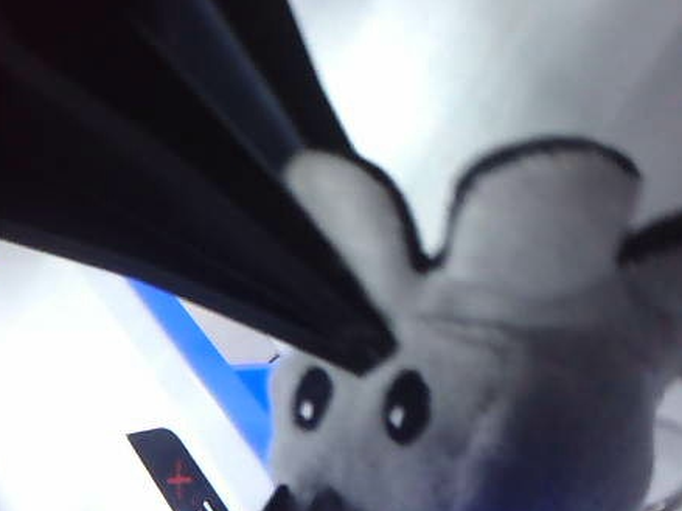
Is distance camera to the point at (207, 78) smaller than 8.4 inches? yes
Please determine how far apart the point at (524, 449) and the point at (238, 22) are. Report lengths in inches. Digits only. 2.7
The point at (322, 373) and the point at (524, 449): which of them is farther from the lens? point at (322, 373)
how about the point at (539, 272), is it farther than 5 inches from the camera no
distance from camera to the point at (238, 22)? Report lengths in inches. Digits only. 4.0
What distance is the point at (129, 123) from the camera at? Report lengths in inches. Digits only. 3.4
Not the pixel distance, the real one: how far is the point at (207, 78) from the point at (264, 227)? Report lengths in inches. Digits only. 0.9
